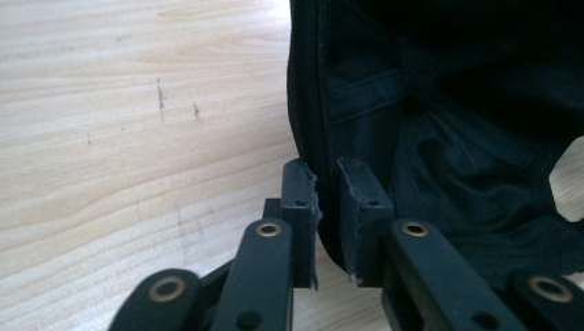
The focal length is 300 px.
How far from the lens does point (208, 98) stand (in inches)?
7.79

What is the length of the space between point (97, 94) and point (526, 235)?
10.01 inches

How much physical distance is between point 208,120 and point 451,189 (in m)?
0.147

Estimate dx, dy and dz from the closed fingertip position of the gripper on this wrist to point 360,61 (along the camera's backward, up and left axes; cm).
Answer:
(-2.7, 5.6, -2.2)

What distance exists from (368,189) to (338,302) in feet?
0.247

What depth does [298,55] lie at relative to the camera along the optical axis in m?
0.085

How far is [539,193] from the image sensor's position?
16.1 centimetres

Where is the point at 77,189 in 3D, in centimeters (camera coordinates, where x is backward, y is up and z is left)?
(-15.6, -1.3, 11.3)

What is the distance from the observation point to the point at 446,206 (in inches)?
6.07

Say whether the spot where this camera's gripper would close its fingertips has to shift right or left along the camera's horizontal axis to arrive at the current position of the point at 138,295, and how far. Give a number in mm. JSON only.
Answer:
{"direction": "left", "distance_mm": 38}

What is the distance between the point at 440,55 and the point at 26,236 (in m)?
0.248

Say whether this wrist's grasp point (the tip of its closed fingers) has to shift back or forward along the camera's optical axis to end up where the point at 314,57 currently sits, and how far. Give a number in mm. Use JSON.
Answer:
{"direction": "back", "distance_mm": 29}

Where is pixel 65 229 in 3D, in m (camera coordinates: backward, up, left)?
(-0.144, -0.031, 0.111)

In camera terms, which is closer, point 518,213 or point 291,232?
point 291,232

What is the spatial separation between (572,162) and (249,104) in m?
0.208

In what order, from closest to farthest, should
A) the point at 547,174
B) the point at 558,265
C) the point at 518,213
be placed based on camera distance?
1. the point at 558,265
2. the point at 518,213
3. the point at 547,174

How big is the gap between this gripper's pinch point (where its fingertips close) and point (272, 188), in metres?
0.055

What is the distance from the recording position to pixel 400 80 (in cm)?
15.3

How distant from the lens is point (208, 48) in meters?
0.225

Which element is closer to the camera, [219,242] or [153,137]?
[219,242]

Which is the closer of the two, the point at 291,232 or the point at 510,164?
the point at 291,232

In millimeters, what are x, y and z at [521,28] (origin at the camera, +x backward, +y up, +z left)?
(-167, 77, -129)

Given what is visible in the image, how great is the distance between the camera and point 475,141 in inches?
7.06

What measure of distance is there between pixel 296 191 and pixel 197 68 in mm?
164

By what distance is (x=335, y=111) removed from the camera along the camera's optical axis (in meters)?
0.129

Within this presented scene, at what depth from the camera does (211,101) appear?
0.196m

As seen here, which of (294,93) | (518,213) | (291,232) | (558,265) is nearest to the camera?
(291,232)
